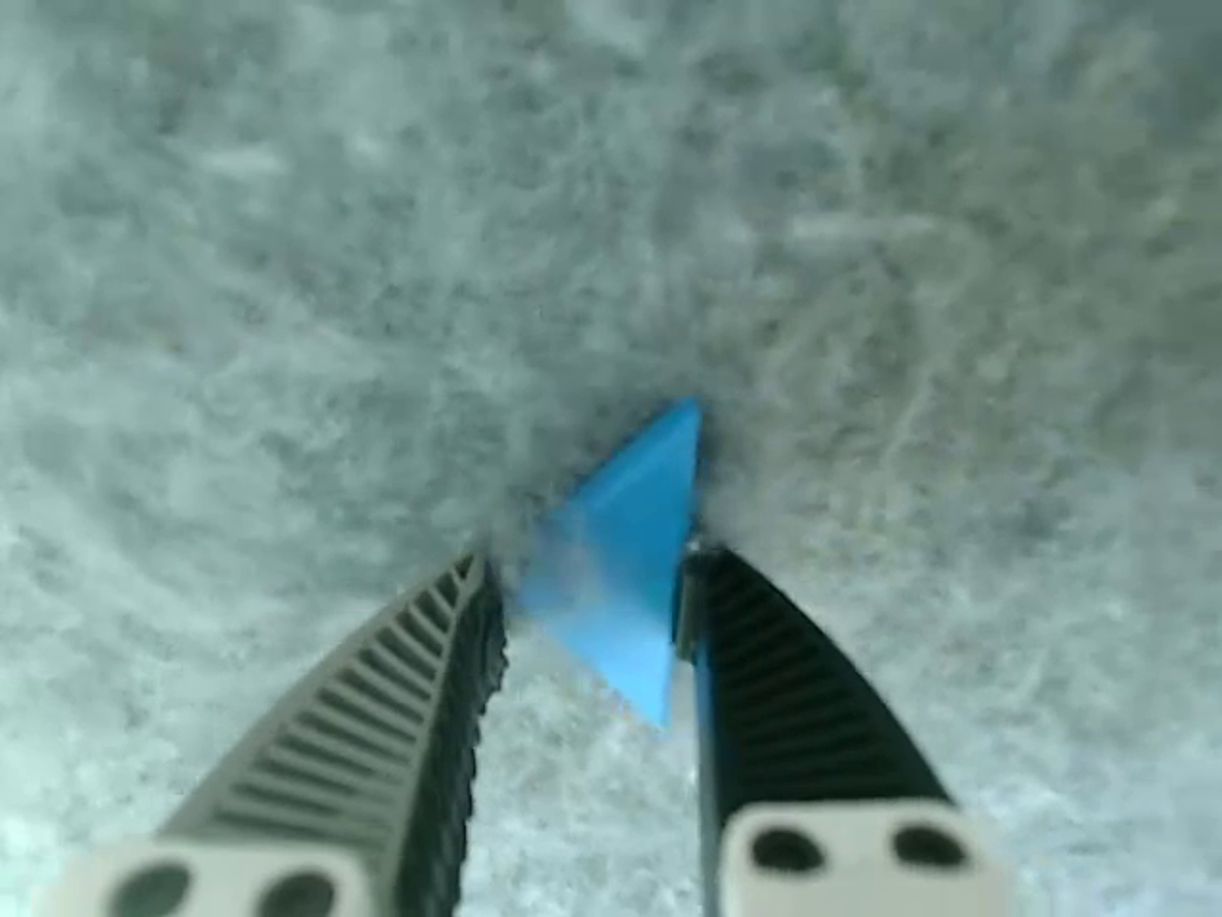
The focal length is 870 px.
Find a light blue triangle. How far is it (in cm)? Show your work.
Pixel: (621, 545)
Endpoints: (529, 542), (681, 564)
Span in pixels = √((681 - 529)² + (564 - 542)²) = 154 px
Real span ≈ 2.0 cm
Depth = focal length · real span / span in pixels = 870 · 2.0 / 154 = 11.3 cm
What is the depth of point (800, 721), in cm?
9.2
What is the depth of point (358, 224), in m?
0.096
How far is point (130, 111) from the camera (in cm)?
9.1
